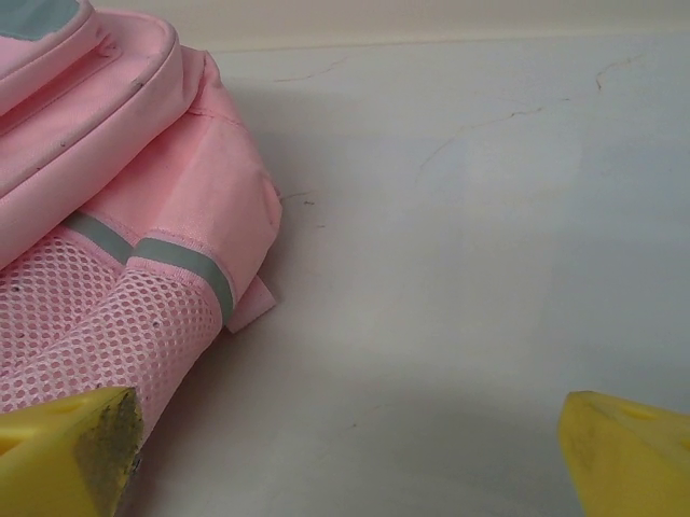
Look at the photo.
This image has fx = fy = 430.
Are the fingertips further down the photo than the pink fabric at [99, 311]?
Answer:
yes
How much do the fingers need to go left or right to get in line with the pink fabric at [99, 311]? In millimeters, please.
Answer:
84 millimeters left
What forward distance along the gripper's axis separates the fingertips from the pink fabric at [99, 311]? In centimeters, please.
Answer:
approx. 5.0 centimeters
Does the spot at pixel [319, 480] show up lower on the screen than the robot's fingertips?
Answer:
yes
